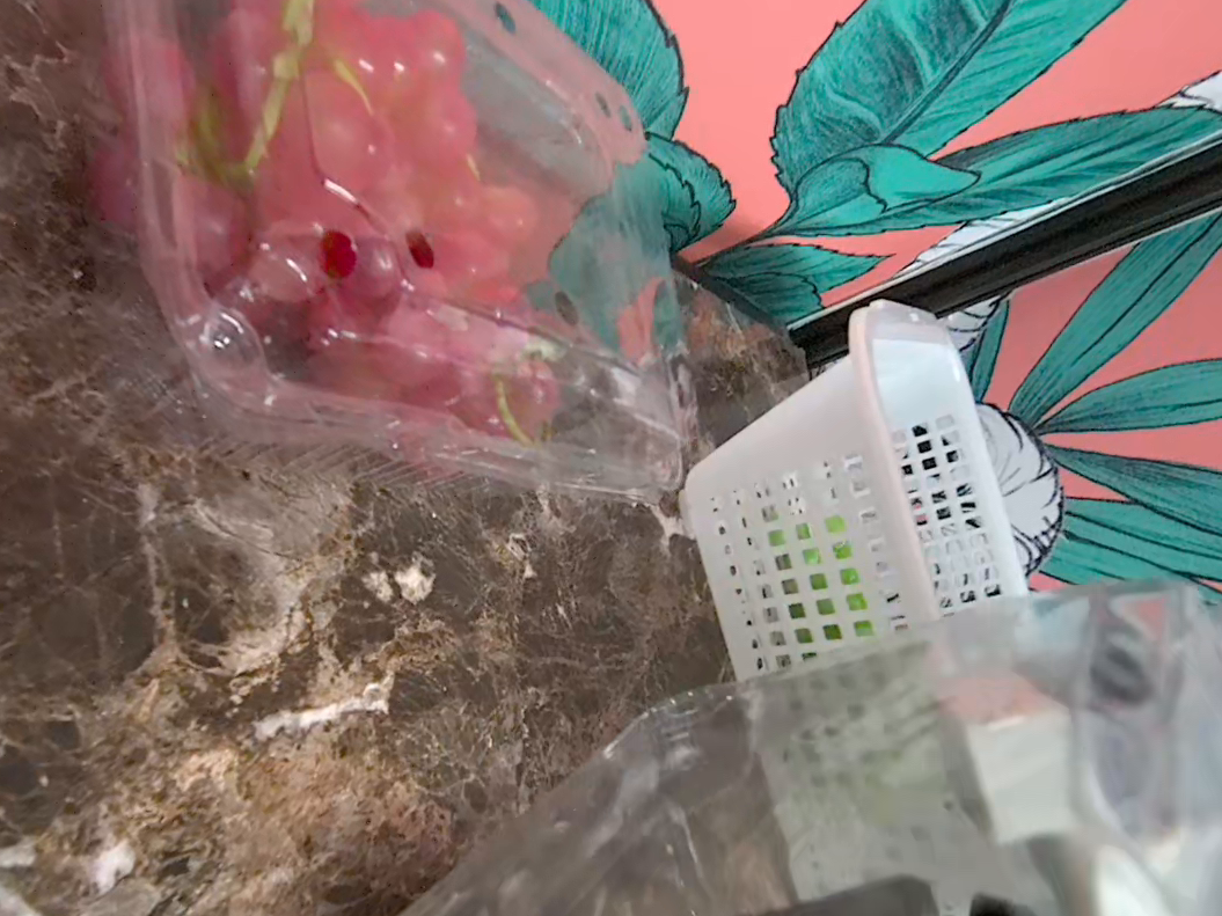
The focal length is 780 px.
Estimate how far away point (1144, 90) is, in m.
0.440
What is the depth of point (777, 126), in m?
0.414
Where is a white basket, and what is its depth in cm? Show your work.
Location: (844, 504)
Edge pixels: (806, 385), (885, 635)
Apparent size = √((885 - 806)² + (635 - 385)²) = 262 px
Physical size ≈ 10.1 cm
Depth = focal length × physical size / apparent size = 780 × 10.1 / 262 = 30.1 cm
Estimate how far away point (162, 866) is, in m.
0.165
